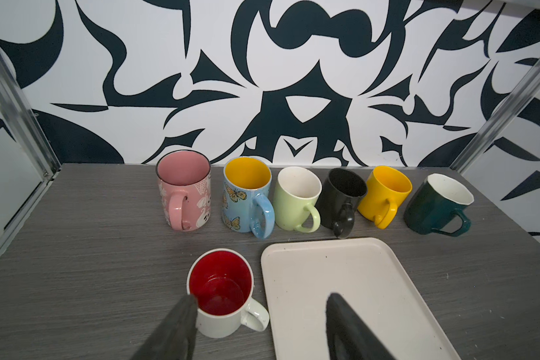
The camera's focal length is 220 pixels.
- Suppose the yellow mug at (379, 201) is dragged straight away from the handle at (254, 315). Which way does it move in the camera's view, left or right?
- right
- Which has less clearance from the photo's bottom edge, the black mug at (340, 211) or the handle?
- the handle
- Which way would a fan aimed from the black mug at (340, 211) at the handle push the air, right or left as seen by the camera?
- left
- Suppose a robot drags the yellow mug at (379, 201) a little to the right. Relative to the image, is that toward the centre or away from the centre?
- away from the centre
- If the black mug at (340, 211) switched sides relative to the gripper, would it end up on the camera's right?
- no
